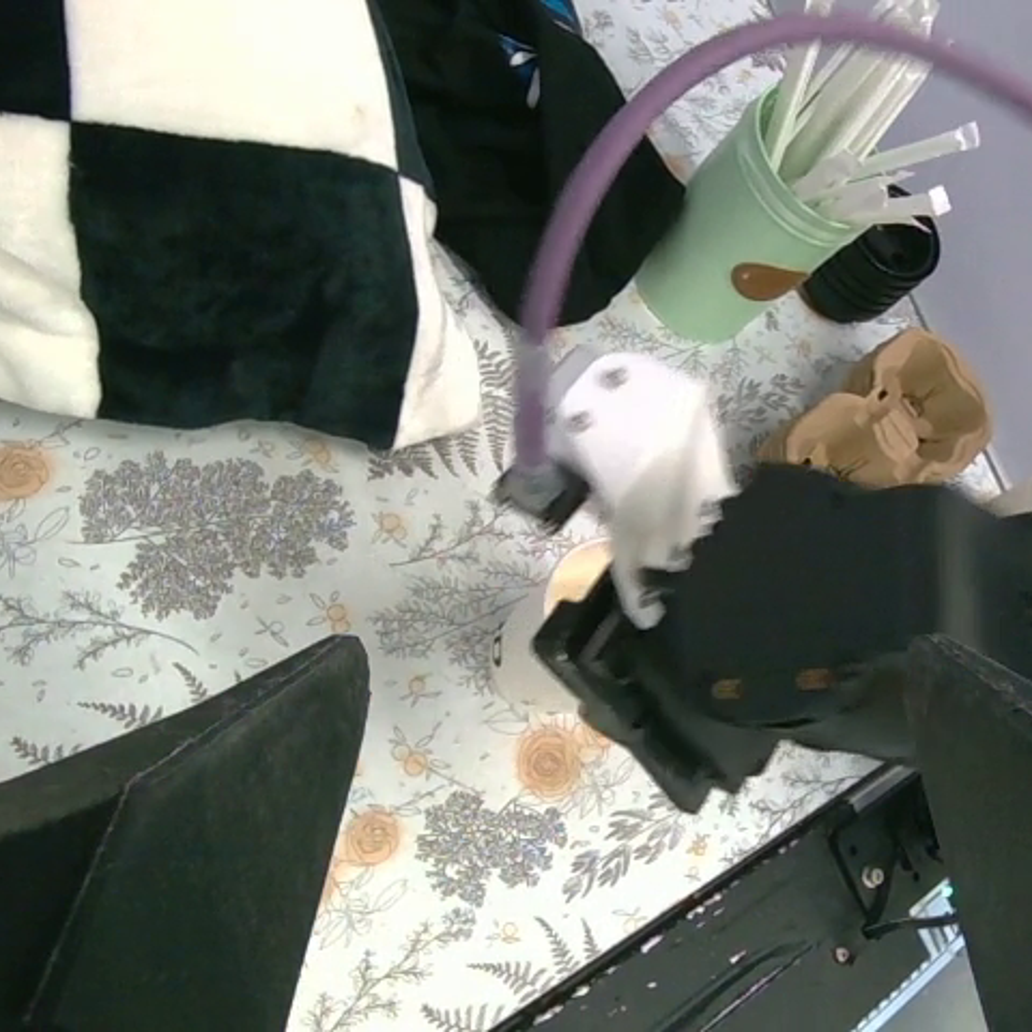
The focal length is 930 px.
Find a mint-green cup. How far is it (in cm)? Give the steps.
Position in the image: (747, 241)
Edge pixels: (691, 178), (785, 290)
Apparent size = sqrt((785 - 691)**2 + (290 - 178)**2) = 146 px
Real size ~ 9.5 cm
Distance from the camera = focal length * real size / apparent size = 930 * 9.5 / 146 = 60.5 cm
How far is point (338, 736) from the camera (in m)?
0.135
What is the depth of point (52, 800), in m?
0.079
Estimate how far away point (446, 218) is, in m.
0.583
